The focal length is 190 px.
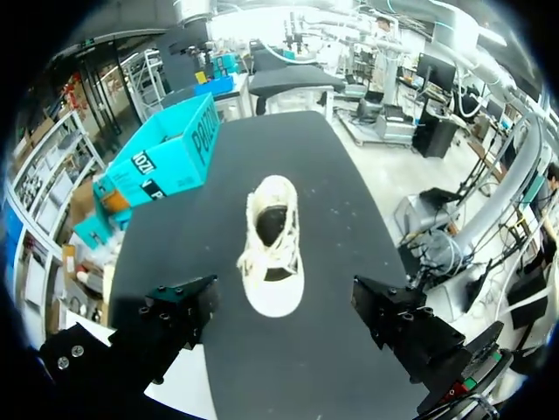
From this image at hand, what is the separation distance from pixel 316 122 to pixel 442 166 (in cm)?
203.7

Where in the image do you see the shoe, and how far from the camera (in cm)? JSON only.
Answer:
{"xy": [272, 246], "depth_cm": 25.3}

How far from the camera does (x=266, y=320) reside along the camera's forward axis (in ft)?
0.860

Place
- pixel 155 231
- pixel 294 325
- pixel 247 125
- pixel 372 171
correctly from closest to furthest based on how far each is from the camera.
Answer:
pixel 294 325, pixel 155 231, pixel 247 125, pixel 372 171

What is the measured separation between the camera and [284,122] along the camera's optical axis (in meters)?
0.634

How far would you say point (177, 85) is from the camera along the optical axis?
3.775 ft

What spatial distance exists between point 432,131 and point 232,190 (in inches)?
86.12

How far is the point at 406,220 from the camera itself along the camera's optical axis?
0.960 m

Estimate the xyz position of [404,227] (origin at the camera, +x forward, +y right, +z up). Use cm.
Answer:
(98.8, 73.1, -6.8)

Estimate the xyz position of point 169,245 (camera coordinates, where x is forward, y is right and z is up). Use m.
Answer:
(0.354, -0.268, -0.064)

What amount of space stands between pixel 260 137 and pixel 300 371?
24.86 inches

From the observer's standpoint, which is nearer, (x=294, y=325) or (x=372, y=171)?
(x=294, y=325)

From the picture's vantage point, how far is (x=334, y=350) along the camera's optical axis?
224mm

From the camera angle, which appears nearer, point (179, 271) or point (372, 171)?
point (179, 271)

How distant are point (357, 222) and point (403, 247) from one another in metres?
0.832

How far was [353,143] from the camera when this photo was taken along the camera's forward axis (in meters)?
1.802

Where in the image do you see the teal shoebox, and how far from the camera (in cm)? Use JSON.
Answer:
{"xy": [167, 161], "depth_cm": 36.5}

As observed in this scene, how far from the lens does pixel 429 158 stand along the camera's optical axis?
5.495ft

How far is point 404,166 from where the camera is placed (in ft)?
5.172
